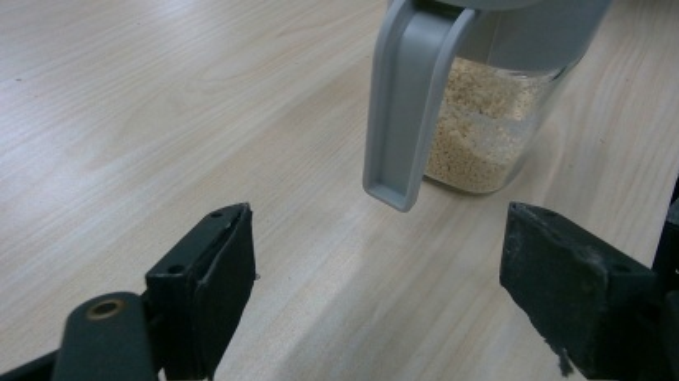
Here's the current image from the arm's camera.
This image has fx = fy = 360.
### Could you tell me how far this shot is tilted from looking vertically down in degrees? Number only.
39

